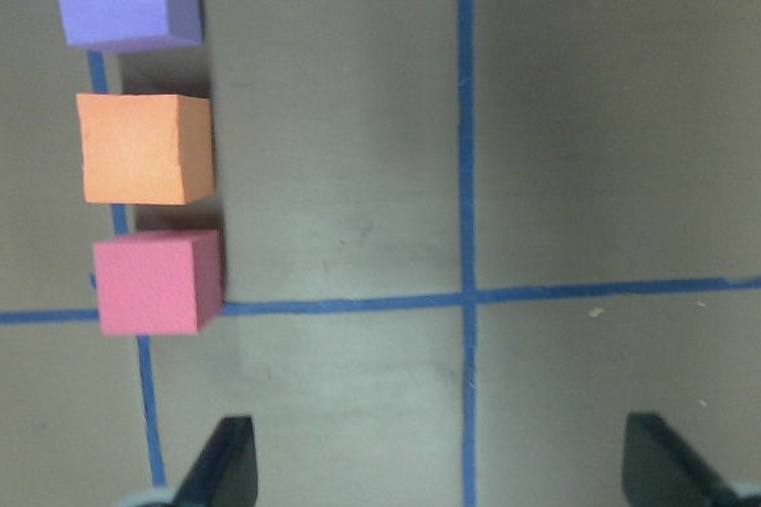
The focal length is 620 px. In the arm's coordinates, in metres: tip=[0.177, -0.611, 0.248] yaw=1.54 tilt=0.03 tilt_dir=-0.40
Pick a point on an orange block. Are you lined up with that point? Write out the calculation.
Orange block: pixel (145, 142)
Where the gripper would land: (425, 246)
Error right in the picture ≈ -0.158 m
Error up in the picture ≈ 0.071 m
Picture right, in the arm's axes = (cos(yaw), sin(yaw)) = (cos(1.54), sin(1.54)) = (0.031, 1.000)
Picture up, in the arm's axes = (-sin(yaw), cos(yaw)) = (-1.000, 0.031)
Move = error right × picture right + error up × picture up = -0.158 × (0.031, 1.000) + 0.071 × (-1.000, 0.031) = (-0.076, -0.156) m
New position = tip + move = (0.177, -0.611) + (-0.076, -0.156) = (0.101, -0.767) m
Distance to move = √((-0.076)² + (-0.156)²) = 0.174 m
Lined up (within 0.02 m)? 0.174 ≥ 0.02, so no
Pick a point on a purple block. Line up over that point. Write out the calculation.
Purple block: pixel (118, 9)
Where the gripper would land: (425, 246)
Error right in the picture ≈ -0.162 m
Error up in the picture ≈ 0.140 m
Picture right, in the arm's axes = (cos(yaw), sin(yaw)) = (cos(1.54), sin(1.54)) = (0.031, 1.000)
Picture up, in the arm's axes = (-sin(yaw), cos(yaw)) = (-1.000, 0.031)
Move = error right × picture right + error up × picture up = -0.162 × (0.031, 1.000) + 0.140 × (-1.000, 0.031) = (-0.145, -0.158) m
New position = tip + move = (0.177, -0.611) + (-0.145, -0.158) = (0.032, -0.769) m
Distance to move = √((-0.145)² + (-0.158)²) = 0.214 m
Already lined up (within 0.02 m)? 0.214 ≥ 0.02, so no
